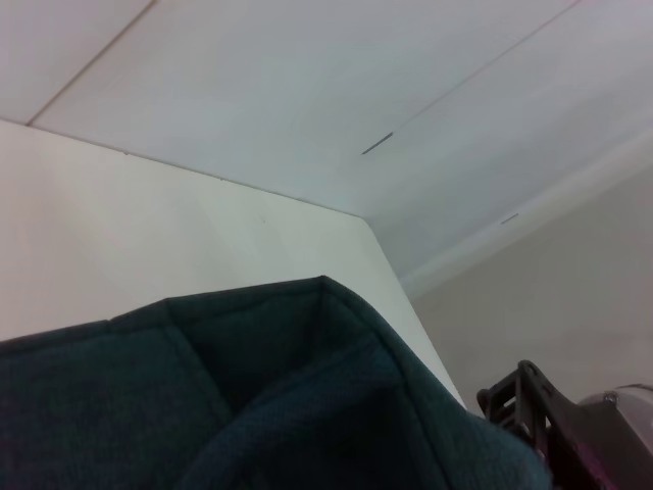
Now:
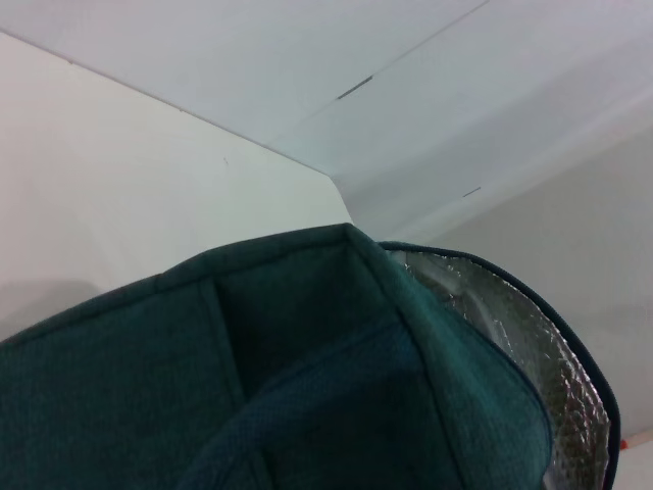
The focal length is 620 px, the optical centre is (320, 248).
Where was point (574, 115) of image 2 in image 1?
[601, 144]
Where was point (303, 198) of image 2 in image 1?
[336, 242]
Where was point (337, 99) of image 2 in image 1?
[361, 154]
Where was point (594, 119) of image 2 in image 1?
[622, 146]
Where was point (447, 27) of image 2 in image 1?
[456, 87]
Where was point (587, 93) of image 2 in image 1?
[609, 124]
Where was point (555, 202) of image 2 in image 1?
[594, 224]
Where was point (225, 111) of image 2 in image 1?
[261, 174]
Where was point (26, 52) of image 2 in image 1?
[91, 149]
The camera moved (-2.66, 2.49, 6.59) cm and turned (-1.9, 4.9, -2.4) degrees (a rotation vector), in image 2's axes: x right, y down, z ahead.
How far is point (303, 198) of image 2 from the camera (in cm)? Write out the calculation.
In image 1: (336, 242)
Lens distortion: small
Without the rotation = (336, 242) rotated by (1.9, -4.9, 2.4) degrees = (284, 221)
Parallax in y = 221 - 198 = 23 px
Pixels from centre = 221 - 248 = -27 px
Depth = (focal length × move down - pixels from centre × move ahead) / parallax = (620 × 2.49 - (-27) × 6.59) / 23 = (1543.8 - (-177.93)) / 23 = 1721.73 / 23 = 74.9 cm
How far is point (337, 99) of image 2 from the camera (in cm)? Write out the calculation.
In image 1: (361, 154)
Lens distortion: small
Without the rotation = (361, 154) rotated by (1.9, -4.9, 2.4) degrees = (312, 134)
Parallax in y = 134 - 99 = 35 px
Pixels from centre = 134 - 248 = -114 px
Depth = (focal length × move down - pixels from centre × move ahead) / parallax = (620 × 2.49 - (-114) × 6.59) / 35 = (1543.8 - (-751.26)) / 35 = 2295.06 / 35 = 65.6 cm
